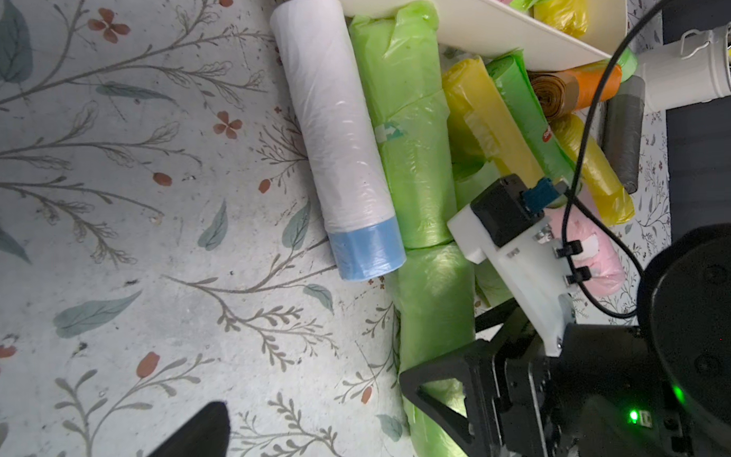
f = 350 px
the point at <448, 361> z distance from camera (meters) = 0.188
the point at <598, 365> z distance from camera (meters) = 0.157
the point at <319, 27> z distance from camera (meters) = 0.186
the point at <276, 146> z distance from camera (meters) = 0.218
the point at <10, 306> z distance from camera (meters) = 0.162
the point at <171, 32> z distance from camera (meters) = 0.189
